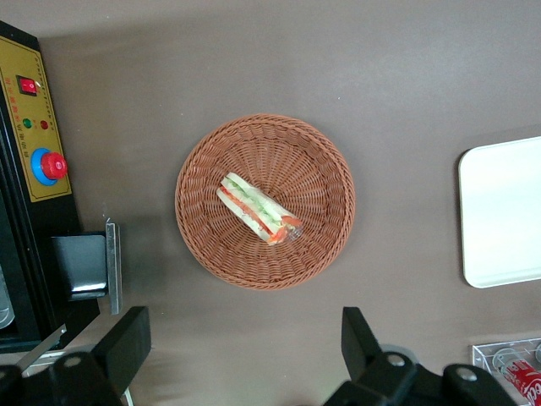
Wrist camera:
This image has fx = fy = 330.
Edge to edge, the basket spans 0.291 metres.
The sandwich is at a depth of 0.487 metres.
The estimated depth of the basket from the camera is 0.541 metres.
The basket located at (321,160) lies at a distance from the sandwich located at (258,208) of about 0.140 metres.
